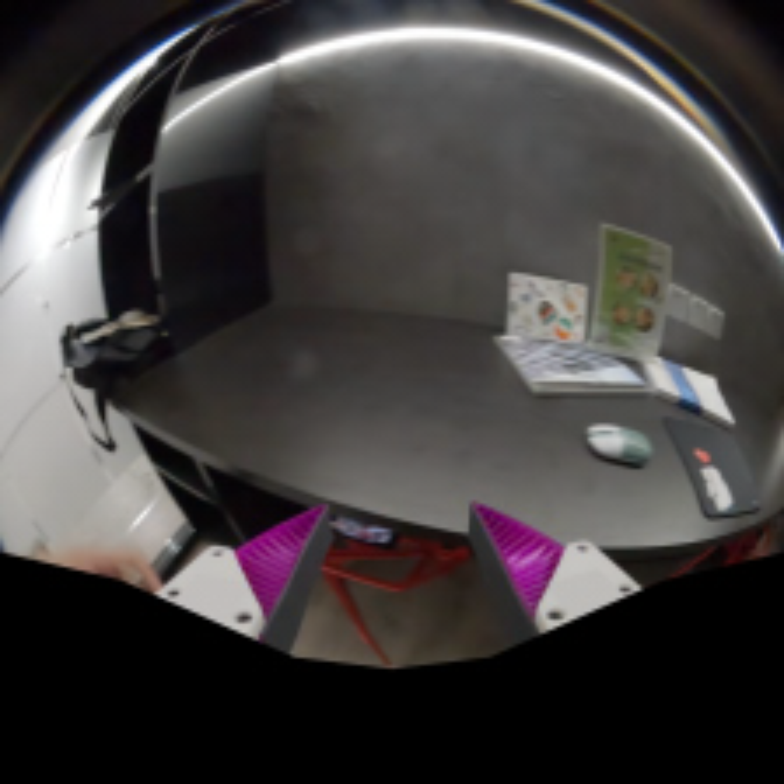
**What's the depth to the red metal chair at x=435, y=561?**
about 18.2 in

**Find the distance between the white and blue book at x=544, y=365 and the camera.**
about 20.8 in

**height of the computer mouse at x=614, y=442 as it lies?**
about 1.1 in

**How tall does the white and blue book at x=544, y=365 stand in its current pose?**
about 0.7 in

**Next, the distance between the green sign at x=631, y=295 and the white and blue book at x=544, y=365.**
about 12.8 in

